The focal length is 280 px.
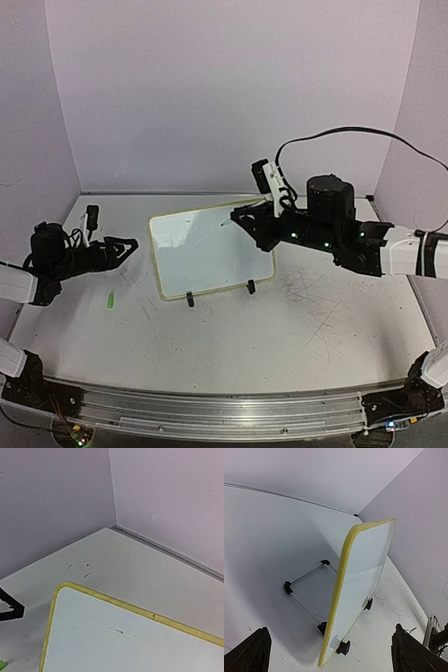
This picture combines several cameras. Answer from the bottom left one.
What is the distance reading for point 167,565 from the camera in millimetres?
665

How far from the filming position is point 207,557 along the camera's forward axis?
66.1 cm

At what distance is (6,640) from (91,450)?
53.7 centimetres

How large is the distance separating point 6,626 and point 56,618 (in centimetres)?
26.8

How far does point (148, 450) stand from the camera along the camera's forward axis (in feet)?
2.168

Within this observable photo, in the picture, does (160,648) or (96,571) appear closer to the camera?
(160,648)

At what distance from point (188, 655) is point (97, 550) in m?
0.539

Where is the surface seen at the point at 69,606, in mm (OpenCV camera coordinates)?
(-46, 51, 304)

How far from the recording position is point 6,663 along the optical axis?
1.474ft

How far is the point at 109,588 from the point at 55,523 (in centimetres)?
25.8

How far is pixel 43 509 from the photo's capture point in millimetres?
710

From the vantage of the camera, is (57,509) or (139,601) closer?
(139,601)

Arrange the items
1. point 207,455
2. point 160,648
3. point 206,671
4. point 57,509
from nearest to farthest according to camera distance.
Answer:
point 206,671, point 160,648, point 207,455, point 57,509

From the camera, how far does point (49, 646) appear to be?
319mm

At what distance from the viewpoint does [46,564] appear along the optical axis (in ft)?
2.337

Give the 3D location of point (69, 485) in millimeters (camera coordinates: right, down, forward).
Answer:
(-112, -200, 735)

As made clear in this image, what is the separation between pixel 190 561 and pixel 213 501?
6.80 inches

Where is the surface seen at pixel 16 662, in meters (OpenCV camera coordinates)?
(-0.166, 0.179, 0.450)

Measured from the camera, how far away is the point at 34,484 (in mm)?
666

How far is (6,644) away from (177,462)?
0.533m

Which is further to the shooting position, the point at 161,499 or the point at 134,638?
the point at 161,499

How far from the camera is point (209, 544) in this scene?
0.639 metres

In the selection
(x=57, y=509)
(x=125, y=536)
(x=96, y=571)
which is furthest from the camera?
(x=125, y=536)
